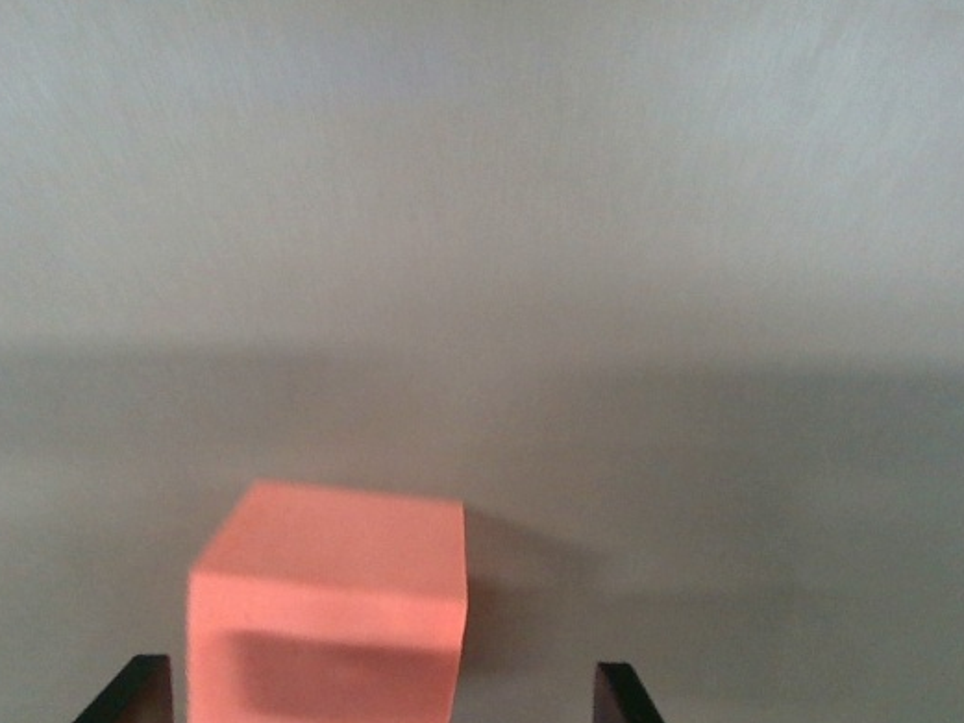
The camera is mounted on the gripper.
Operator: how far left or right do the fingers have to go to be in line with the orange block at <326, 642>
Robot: left 12 millimetres
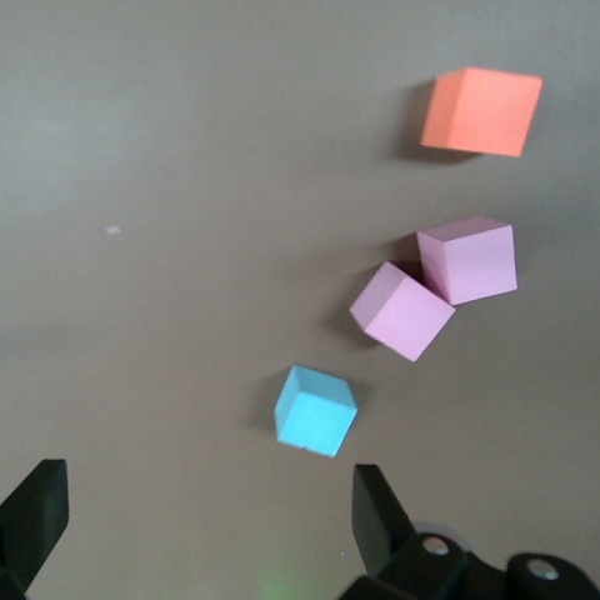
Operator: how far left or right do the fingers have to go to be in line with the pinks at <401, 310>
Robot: right 155 millimetres
